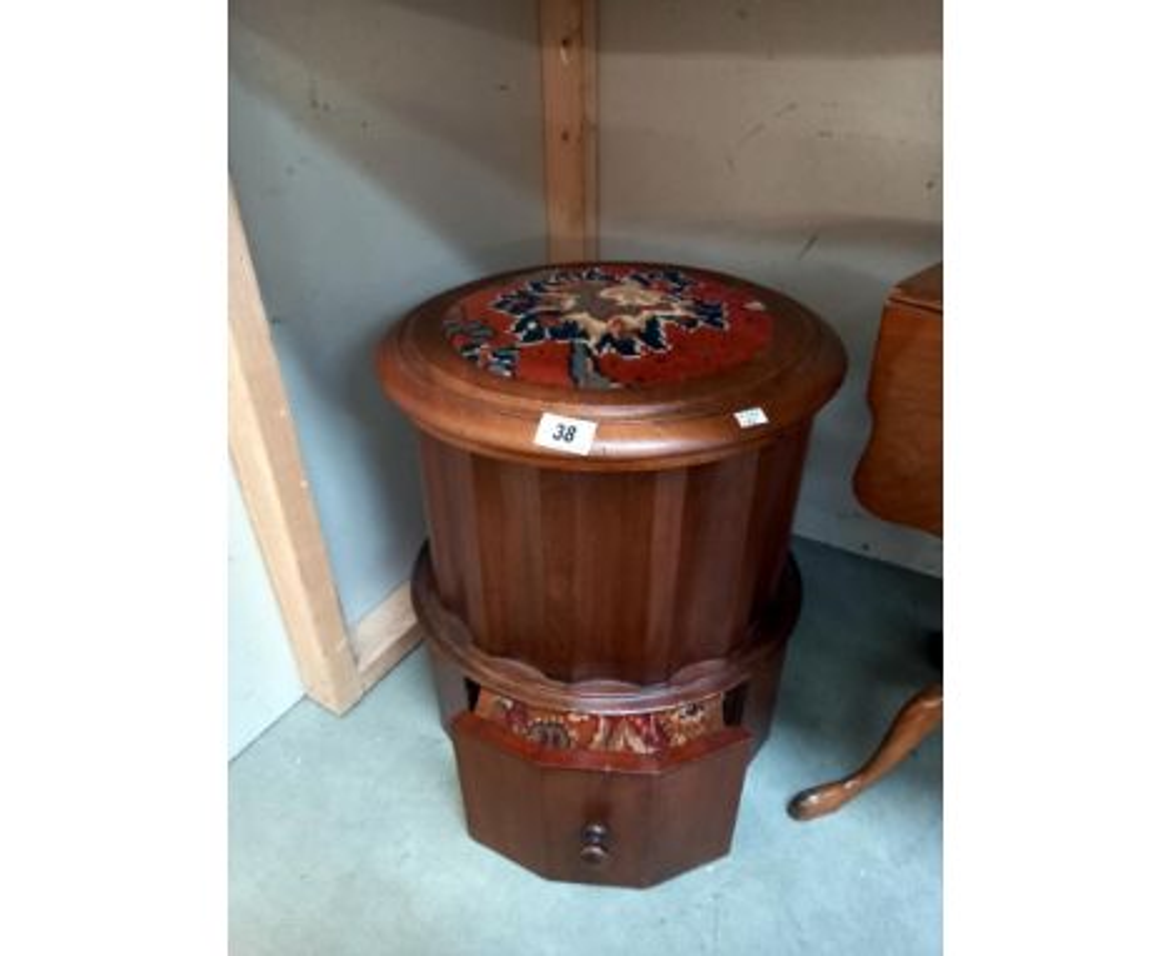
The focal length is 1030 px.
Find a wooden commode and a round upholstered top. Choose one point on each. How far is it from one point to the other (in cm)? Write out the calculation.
Wooden commode: at (609, 549), depth ≈ 95.0 cm
Round upholstered top: at (609, 364), depth ≈ 94.1 cm
Difference across the image ≈ 17.0 cm
Depth difference = 95.0 − 94.1 = 0.9 cm
Total distance = √(difference across the image² + depth difference²) = √(17.0² + 0.9²) = 17.0 cm
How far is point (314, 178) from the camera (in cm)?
109.4
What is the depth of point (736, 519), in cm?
97.5
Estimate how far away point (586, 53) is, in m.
1.39
